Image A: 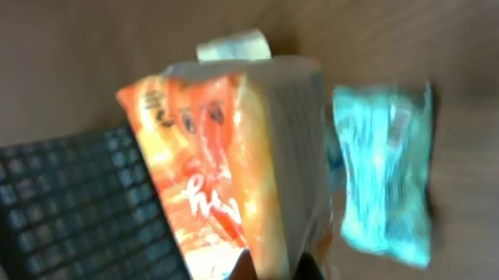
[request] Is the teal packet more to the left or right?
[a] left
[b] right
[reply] b
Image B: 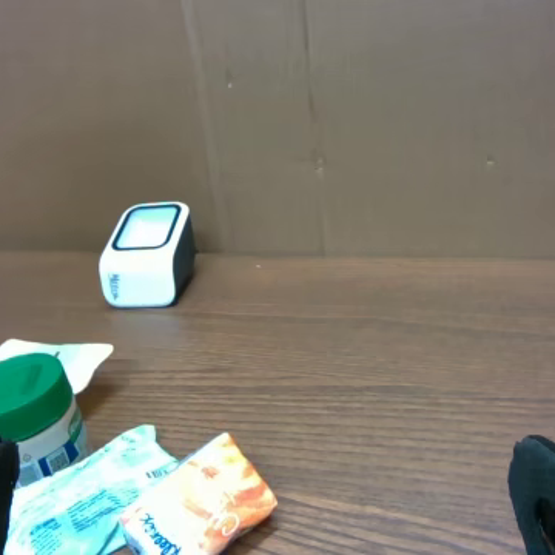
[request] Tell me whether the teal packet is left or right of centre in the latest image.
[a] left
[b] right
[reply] a
